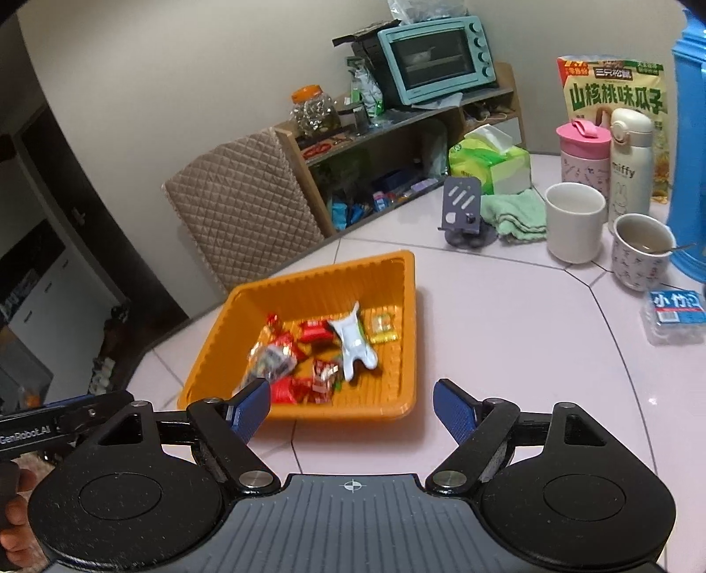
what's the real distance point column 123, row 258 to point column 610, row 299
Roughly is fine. Just about 3.31m.
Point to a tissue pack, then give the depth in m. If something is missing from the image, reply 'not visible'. column 490, row 162, 0.48m
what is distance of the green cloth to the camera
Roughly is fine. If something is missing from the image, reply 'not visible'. It's about 0.42m away.
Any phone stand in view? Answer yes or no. yes
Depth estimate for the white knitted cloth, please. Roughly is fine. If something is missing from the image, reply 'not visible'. not visible
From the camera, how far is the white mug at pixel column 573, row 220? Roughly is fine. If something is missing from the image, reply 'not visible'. Close to 0.32m.
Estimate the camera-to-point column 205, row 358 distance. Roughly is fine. Its depth is about 0.39m.
